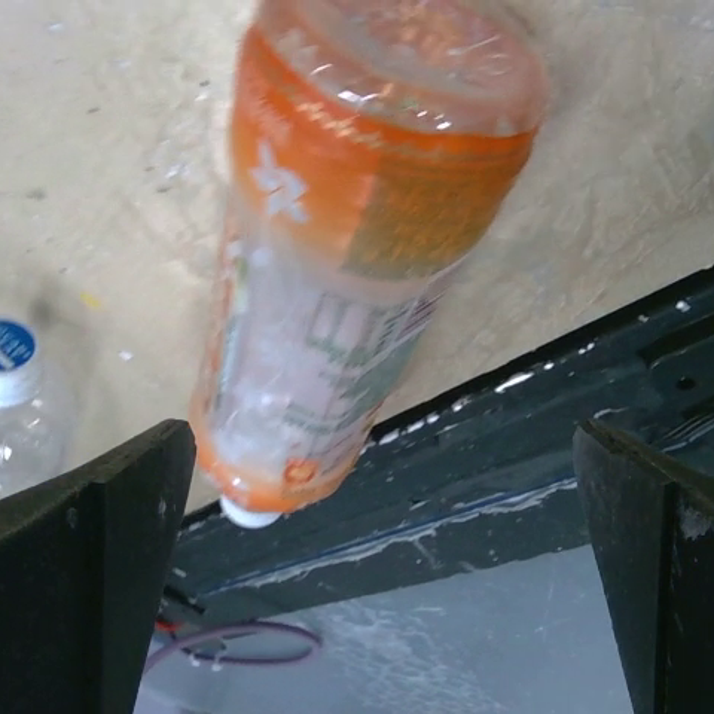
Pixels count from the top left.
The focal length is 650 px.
Operator: The orange bottle, left or right of the fingertips, and how much, in cm? Tell me briefly.
Robot: Estimate: 0.2 cm to the right.
Operator: What's the approach-axis offset to the orange bottle from the fingertips, in cm? Tell me briefly.
Robot: Looks like 2.5 cm.
